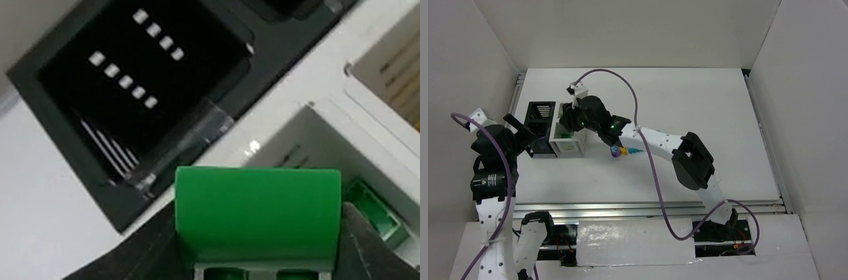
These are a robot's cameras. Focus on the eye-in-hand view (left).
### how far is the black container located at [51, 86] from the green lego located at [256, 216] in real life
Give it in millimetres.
191 millimetres

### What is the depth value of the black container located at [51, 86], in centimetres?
27.9 centimetres

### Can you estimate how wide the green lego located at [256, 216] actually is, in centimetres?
2.0 centimetres

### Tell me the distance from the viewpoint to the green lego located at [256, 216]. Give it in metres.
0.120 metres

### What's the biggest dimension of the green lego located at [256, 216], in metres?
0.034 metres

